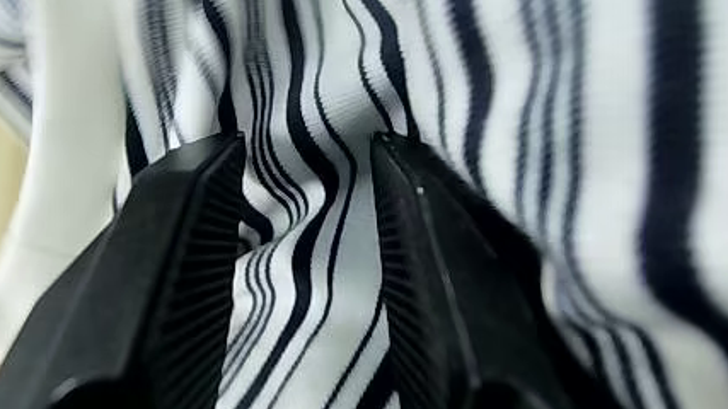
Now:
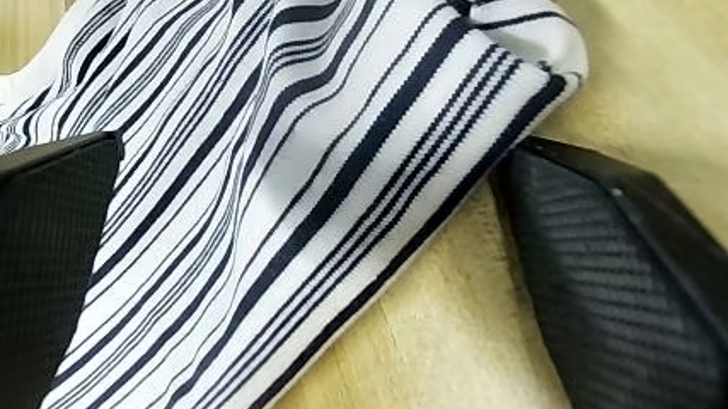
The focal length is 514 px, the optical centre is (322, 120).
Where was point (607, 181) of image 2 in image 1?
on the gripper
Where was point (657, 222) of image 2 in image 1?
on the gripper
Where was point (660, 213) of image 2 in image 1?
on the gripper
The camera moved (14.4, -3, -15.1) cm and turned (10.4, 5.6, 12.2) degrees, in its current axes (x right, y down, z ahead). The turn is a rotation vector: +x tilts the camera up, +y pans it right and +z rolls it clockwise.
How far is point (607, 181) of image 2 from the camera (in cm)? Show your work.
In image 1: it moves with the camera, so can't triangulate
Depth by eye: about 6.6 cm
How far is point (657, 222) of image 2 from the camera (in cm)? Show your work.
In image 1: it moves with the camera, so can't triangulate
Depth by eye: about 6.0 cm
